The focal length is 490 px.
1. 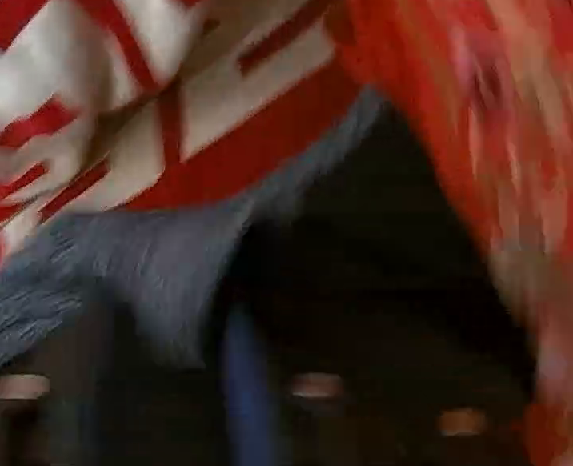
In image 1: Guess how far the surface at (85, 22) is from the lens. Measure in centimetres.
18.8
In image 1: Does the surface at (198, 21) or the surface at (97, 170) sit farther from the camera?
surface at (97, 170)
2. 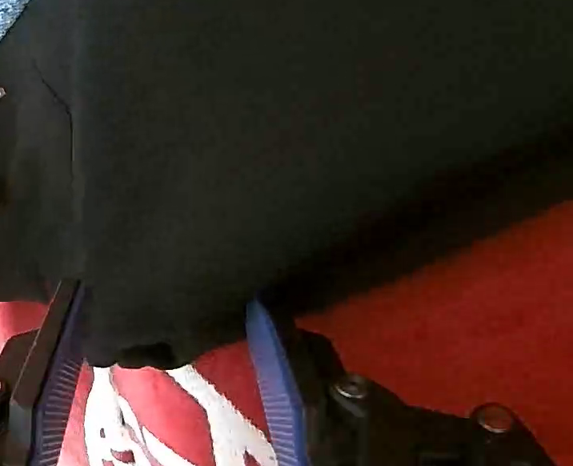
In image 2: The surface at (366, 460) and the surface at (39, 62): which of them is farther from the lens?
surface at (39, 62)
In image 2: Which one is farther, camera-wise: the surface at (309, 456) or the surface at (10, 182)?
surface at (10, 182)
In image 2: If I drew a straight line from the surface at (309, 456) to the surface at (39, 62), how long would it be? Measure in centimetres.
21.5
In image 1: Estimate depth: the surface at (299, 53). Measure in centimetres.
24.5
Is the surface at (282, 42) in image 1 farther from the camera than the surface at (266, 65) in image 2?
yes
